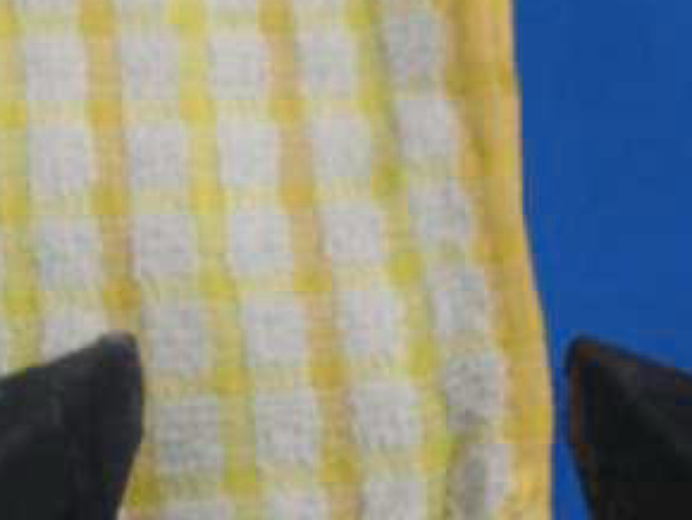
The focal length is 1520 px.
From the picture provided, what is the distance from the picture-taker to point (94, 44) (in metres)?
0.212

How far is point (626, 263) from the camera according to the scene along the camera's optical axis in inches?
8.74

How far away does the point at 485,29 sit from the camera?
221 mm

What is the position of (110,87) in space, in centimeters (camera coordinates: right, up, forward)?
(-3.3, 2.4, 21.2)

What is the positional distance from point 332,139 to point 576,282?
0.041m

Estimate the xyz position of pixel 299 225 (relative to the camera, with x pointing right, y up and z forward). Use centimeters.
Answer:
(-0.6, 0.5, 21.2)

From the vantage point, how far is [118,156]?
0.688 ft

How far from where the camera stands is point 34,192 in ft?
0.676

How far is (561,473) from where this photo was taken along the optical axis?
0.693 ft

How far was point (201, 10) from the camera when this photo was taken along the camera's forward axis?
21.7 centimetres

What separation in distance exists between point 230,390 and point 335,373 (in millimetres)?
15

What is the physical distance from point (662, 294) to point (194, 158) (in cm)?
7.1

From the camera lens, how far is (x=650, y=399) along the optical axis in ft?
0.423

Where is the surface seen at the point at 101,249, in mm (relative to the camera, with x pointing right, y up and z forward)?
(-33, 1, 206)

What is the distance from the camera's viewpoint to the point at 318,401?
0.205m

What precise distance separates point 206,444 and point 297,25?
0.062 metres

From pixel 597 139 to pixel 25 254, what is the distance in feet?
0.279
